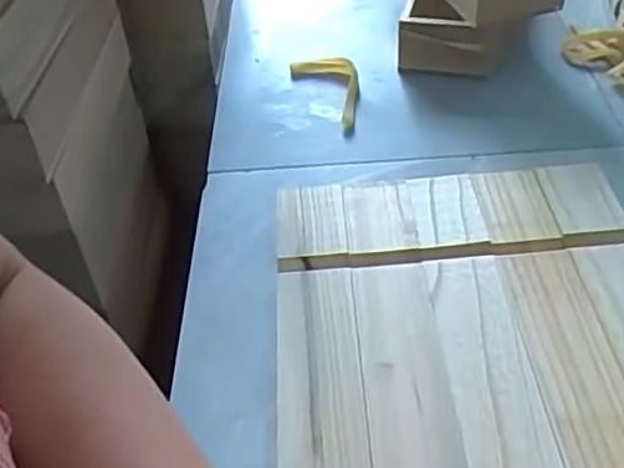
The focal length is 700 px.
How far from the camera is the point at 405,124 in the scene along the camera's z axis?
0.70 m

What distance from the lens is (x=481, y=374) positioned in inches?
18.38

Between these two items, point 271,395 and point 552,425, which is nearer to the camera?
point 552,425

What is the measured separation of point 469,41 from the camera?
71.8 cm

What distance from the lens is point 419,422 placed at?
1.484 ft

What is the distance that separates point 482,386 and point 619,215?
20.9cm

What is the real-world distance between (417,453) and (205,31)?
585 millimetres

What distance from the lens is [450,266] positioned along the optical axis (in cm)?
54.3

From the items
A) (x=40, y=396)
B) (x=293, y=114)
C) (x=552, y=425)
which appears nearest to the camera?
(x=40, y=396)

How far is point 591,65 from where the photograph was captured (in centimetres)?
73.8

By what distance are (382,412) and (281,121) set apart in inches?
14.15

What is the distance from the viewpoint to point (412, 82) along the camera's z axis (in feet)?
2.48

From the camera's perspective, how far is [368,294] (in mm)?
528

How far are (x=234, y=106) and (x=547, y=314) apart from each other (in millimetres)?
414

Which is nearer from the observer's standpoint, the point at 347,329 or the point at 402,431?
the point at 402,431

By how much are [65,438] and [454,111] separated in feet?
1.73

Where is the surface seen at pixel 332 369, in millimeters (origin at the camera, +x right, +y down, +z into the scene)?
(14, 91, 482)

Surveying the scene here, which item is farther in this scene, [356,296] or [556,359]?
[356,296]

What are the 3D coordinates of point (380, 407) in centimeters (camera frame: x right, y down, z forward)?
(4.5, 11.2, 46.1)

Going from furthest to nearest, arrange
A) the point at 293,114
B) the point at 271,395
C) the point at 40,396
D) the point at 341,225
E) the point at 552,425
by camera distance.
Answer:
the point at 293,114, the point at 341,225, the point at 271,395, the point at 552,425, the point at 40,396

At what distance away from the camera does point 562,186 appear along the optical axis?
0.60 meters

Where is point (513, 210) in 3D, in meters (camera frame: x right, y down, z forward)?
(0.170, -0.020, 0.580)

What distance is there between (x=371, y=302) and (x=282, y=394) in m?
0.10
